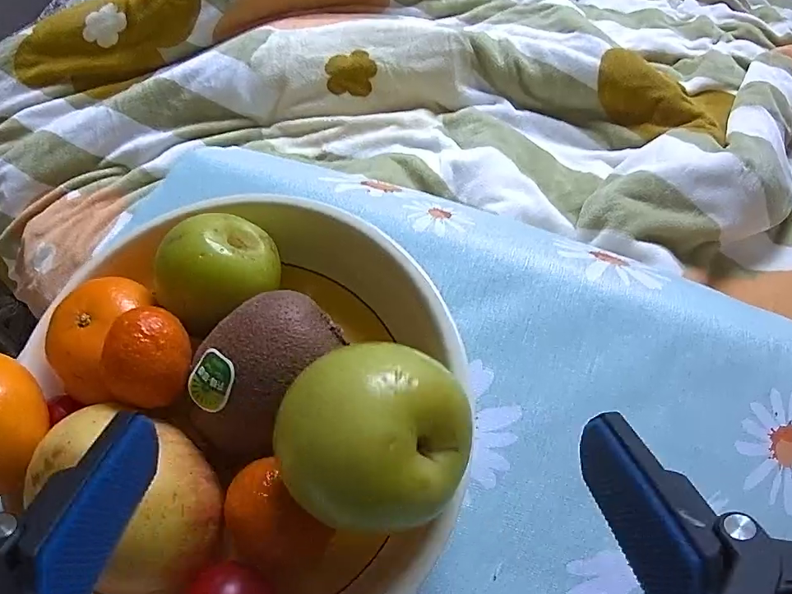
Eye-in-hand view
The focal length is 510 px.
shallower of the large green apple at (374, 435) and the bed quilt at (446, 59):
large green apple
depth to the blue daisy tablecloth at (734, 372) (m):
0.170
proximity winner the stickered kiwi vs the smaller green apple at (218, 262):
stickered kiwi
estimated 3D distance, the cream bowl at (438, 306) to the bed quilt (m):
0.469
